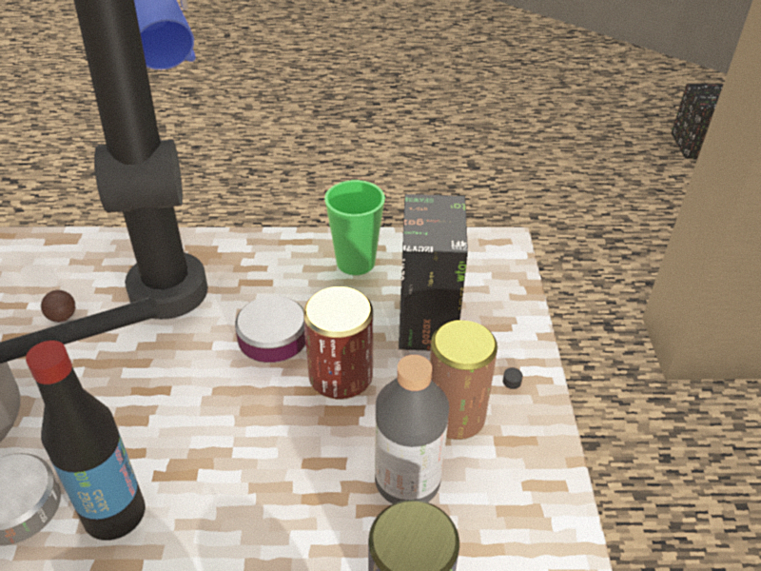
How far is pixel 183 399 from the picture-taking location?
85.0 centimetres

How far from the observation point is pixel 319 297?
32.02 inches

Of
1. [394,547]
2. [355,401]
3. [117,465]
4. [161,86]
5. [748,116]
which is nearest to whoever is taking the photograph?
[394,547]

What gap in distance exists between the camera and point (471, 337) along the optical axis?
0.76m

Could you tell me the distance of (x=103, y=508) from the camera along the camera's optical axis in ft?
2.26

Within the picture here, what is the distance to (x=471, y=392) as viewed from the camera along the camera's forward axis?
0.76 metres

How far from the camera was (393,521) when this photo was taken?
621 mm

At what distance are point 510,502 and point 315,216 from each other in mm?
1837

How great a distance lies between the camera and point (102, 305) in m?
0.96

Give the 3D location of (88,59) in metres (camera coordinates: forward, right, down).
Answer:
(0.764, -0.293, -0.227)

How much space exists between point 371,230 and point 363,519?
1.186ft

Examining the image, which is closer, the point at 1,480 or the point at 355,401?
the point at 1,480

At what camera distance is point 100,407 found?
64.5 centimetres

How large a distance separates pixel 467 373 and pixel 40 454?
453 millimetres

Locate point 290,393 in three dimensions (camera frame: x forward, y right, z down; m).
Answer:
(0.857, -0.101, 0.122)

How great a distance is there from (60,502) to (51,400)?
204 millimetres
